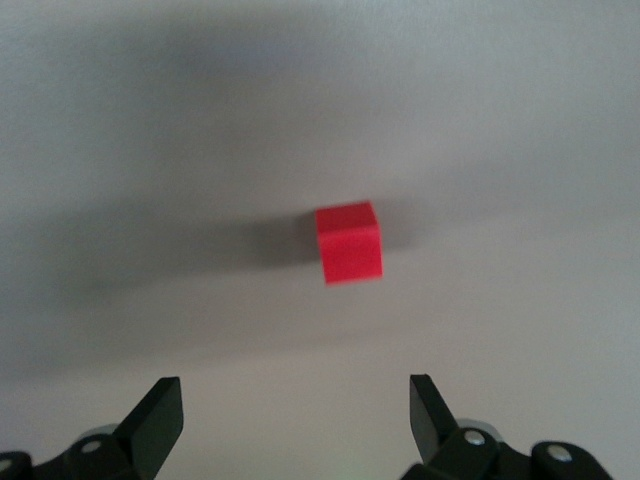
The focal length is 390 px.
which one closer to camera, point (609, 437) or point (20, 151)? point (20, 151)
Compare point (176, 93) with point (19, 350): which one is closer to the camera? point (176, 93)
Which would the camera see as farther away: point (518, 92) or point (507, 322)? point (507, 322)
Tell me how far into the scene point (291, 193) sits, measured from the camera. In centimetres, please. 24.1 centimeters
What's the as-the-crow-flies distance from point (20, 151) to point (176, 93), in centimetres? 9.8 centimeters
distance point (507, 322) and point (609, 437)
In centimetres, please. 21.7 centimeters
